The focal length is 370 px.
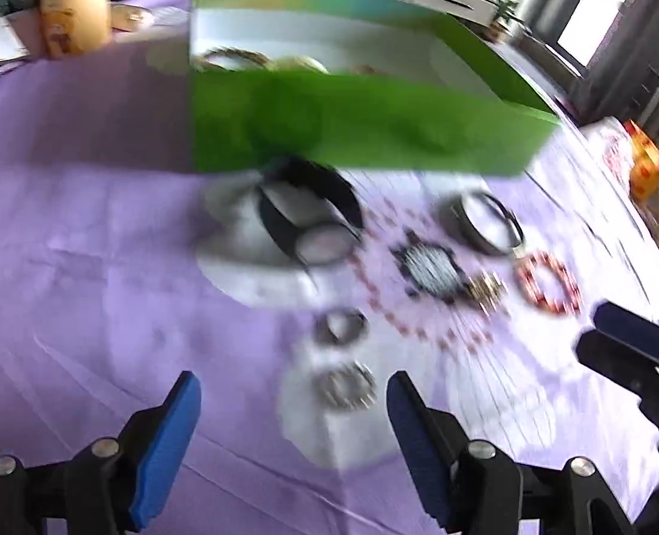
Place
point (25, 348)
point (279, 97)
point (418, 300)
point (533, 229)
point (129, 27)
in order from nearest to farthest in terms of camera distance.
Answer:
point (25, 348), point (279, 97), point (418, 300), point (533, 229), point (129, 27)

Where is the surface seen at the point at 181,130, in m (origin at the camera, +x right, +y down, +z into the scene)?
(-0.100, -0.096, 0.228)

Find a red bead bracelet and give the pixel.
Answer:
(548,282)

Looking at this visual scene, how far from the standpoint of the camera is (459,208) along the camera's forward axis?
0.813ft

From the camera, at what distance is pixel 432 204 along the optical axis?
0.818 feet

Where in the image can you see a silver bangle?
(484, 222)

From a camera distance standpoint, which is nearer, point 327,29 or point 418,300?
point 418,300

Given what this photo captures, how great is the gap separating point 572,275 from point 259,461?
0.27 metres

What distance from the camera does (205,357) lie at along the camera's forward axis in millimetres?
155

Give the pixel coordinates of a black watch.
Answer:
(310, 214)

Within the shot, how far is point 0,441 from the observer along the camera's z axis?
0.10 metres

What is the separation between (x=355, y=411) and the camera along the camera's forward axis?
0.16 metres

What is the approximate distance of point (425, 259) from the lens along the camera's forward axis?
0.723 feet

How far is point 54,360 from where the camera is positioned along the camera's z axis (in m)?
0.13

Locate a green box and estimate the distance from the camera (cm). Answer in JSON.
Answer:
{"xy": [351, 124], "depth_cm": 20.7}

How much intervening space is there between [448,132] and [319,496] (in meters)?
0.23

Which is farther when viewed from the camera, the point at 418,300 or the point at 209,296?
the point at 418,300

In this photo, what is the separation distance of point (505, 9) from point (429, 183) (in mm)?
2660

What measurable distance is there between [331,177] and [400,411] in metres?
0.15

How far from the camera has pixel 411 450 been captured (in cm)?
9.1

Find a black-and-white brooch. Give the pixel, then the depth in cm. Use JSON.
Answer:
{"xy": [429, 266], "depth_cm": 21.8}

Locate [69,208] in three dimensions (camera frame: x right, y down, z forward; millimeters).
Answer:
(-150, -36, 174)
